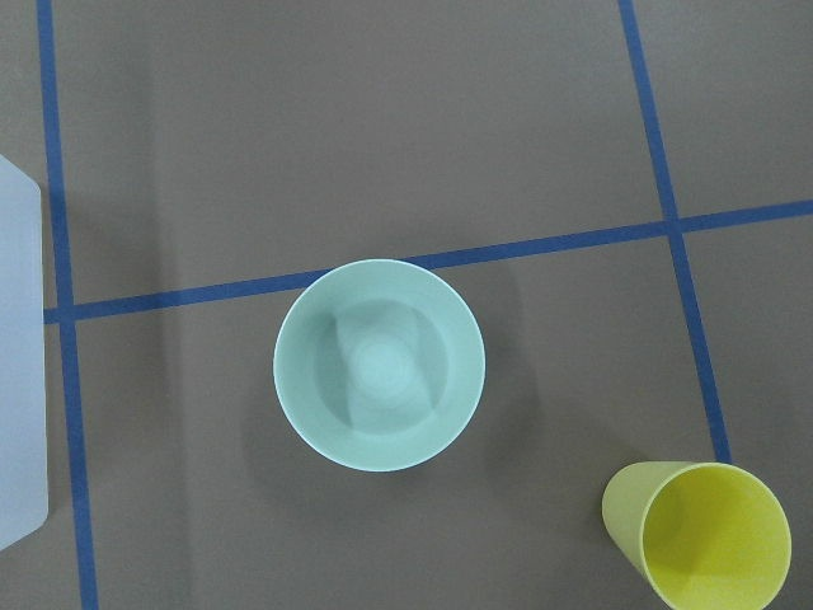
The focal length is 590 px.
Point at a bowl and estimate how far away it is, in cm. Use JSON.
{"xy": [379, 355], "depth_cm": 37.1}
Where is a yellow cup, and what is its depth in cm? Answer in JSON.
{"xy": [701, 528], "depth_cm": 34.4}
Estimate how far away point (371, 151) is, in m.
0.39
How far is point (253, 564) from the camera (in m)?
0.35
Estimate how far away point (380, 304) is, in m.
0.38
